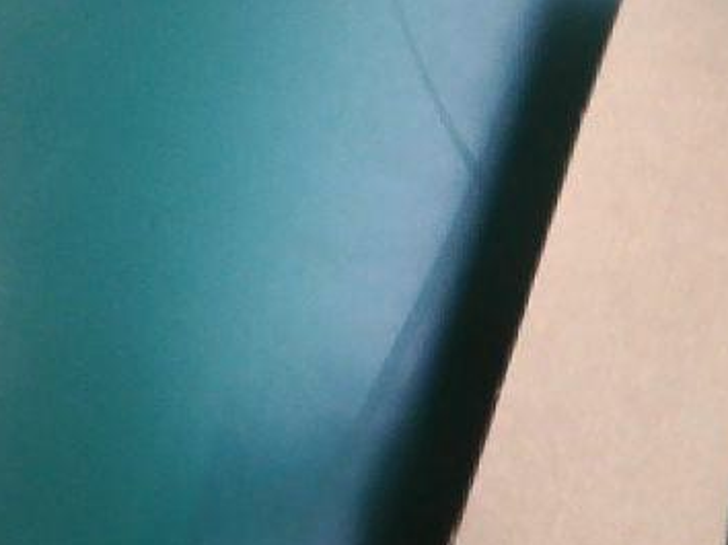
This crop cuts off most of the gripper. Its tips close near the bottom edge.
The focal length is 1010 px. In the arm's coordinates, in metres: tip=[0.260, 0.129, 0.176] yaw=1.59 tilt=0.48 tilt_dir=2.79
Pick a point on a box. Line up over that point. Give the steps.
Box: at (661, 410)
Spot straight below the gripper: (261, 460)
Gap right in the image ≈ 0.097 m
Gap up in the image ≈ 0.007 m
Image right, in the arm's axes = (cos(yaw), sin(yaw)) = (cos(1.59), sin(1.59)) = (-0.019, 1.000)
Image up, in the arm's axes = (-sin(yaw), cos(yaw)) = (-1.000, -0.019)
Move = gap right · image right + gap up · image up = 0.097 · (-0.019, 1.000) + 0.007 · (-1.000, -0.019) = (-0.009, 0.097) m
New position = tip + move = (0.260, 0.129) + (-0.009, 0.097) = (0.251, 0.226) m
Length of the move = √((-0.009)² + 0.097²) = 0.097 m
Lined up to begin with (within 0.02 m)? 0.097 ≥ 0.02, so no
